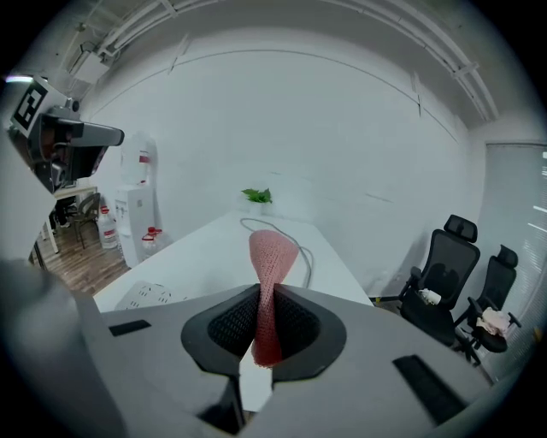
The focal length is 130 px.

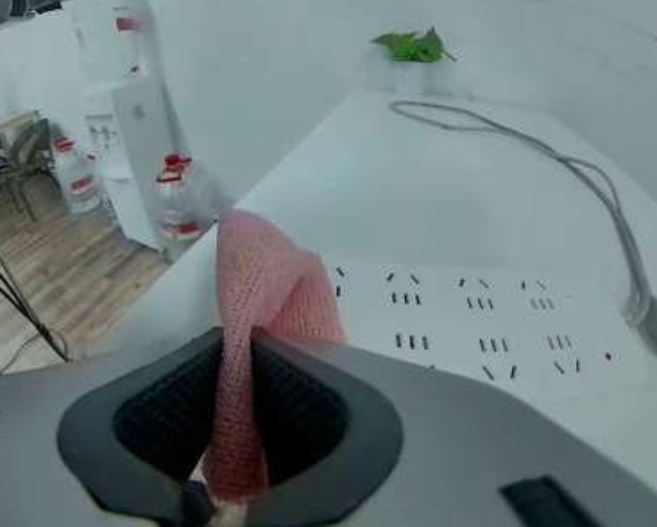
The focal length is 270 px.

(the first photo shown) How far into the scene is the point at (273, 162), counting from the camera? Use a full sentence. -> Relative to the camera, the point at (273, 162) sits at a depth of 86.2 cm.
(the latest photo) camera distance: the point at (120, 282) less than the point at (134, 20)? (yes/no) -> No.
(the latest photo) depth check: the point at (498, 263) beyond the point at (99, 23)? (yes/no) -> No.
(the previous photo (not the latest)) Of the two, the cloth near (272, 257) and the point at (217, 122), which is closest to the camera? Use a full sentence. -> Of the cloth near (272, 257) and the point at (217, 122), the camera is closer to the cloth near (272, 257).
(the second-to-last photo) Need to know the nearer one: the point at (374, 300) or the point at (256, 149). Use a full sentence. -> The nearer to the camera, of the point at (374, 300) and the point at (256, 149), is the point at (256, 149).
